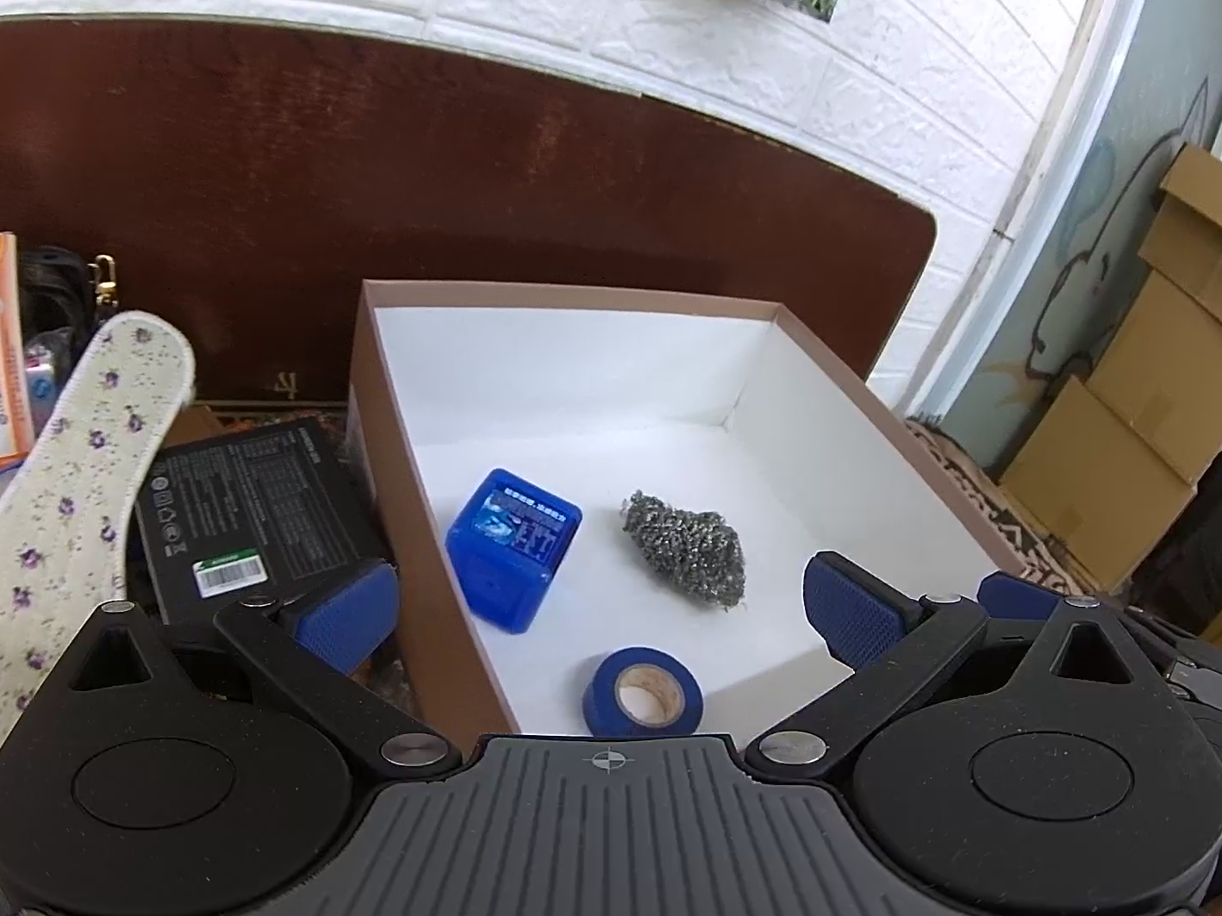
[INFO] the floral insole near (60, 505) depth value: 195 mm.
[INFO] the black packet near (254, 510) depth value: 246 mm.
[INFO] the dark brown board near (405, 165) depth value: 322 mm.
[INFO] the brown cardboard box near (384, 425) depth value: 261 mm.
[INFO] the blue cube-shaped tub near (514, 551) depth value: 294 mm.
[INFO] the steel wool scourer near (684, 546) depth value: 363 mm.
